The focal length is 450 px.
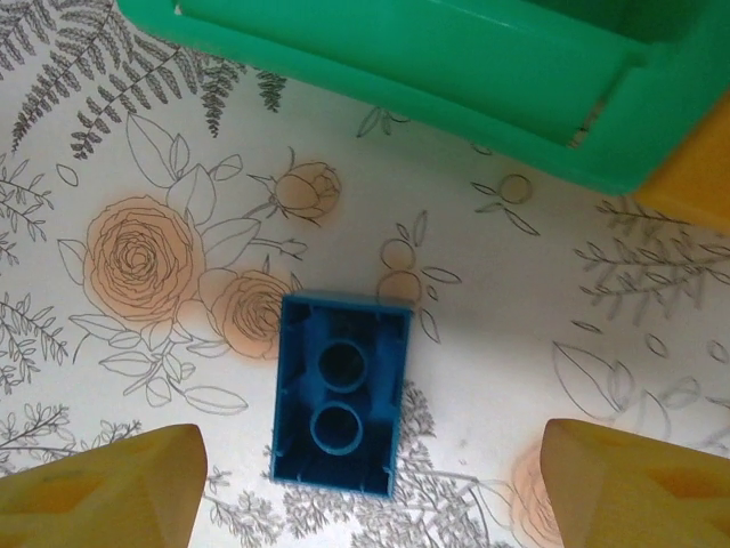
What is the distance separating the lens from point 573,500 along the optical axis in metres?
0.081

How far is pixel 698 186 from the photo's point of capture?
0.271ft

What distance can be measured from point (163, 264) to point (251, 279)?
29mm

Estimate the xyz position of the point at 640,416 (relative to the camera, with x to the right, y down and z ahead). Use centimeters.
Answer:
(7.5, 3.9, 12.2)

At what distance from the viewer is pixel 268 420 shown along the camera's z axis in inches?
5.34

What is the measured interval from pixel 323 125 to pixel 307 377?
71 mm

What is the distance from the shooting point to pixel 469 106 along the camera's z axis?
0.091 m

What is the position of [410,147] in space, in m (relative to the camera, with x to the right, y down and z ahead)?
(0.012, -0.035, 0.125)

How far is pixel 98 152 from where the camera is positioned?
0.449 ft

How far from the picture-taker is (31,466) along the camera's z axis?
0.484 feet

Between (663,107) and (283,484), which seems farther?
(283,484)

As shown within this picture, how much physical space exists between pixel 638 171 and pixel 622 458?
5.3cm

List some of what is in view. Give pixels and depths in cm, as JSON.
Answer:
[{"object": "loose blue lego", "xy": [339, 394], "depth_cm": 11.3}]

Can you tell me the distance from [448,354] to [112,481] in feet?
0.285

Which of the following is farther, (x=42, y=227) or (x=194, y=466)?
(x=42, y=227)

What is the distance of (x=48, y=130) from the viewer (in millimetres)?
139

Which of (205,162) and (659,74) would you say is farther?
(205,162)

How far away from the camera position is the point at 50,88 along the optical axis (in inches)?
5.41
